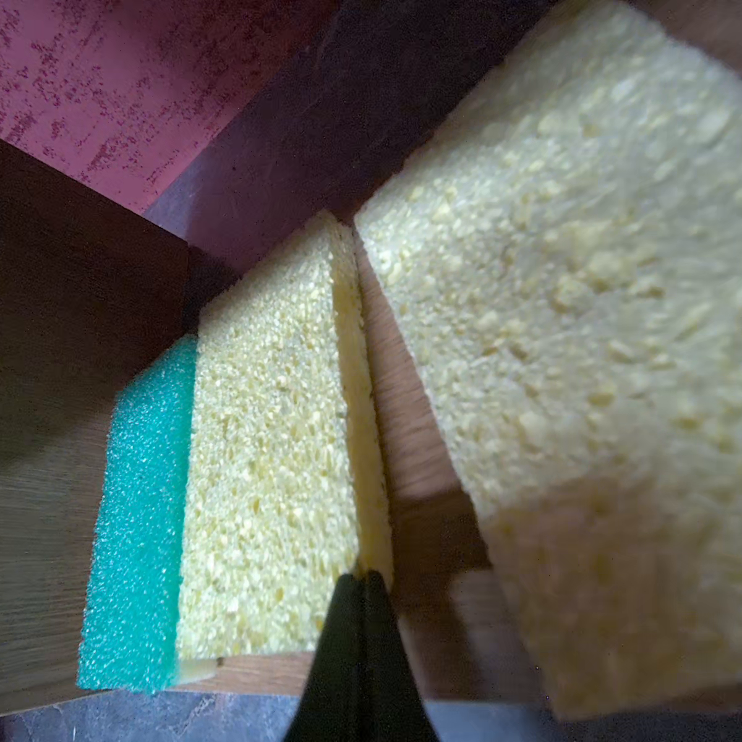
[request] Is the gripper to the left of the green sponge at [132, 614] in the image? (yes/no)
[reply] No.
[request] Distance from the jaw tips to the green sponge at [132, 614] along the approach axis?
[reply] Roughly 32 mm.
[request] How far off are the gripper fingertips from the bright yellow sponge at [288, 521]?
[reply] Roughly 25 mm.
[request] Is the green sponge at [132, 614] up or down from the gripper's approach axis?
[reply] Down.
